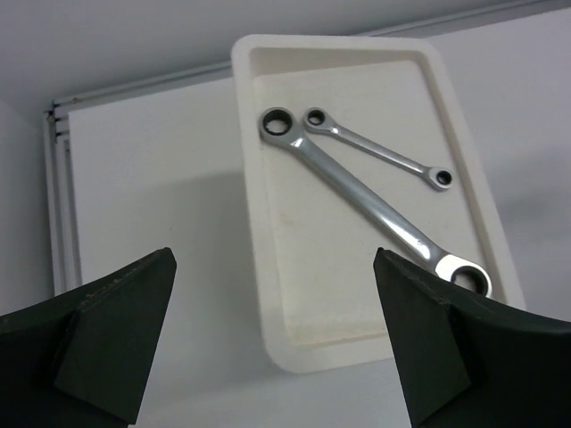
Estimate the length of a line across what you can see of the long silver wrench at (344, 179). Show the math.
Physical size ≈ 22.8 cm
Edge pixels: (261, 114), (490, 294)
Size in the image = sqrt((490 - 261)^2 + (294 - 114)^2) = 291 px
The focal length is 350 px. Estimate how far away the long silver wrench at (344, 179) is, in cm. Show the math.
Distance from the camera = focal length * physical size / size in the image = 350 * 22.8 / 291 = 27.4 cm
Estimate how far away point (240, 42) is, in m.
0.294
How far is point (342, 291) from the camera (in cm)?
26.3
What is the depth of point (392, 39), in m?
0.325
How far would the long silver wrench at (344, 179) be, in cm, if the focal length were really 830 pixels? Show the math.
Distance from the camera = focal length * physical size / size in the image = 830 * 22.8 / 291 = 65.0 cm
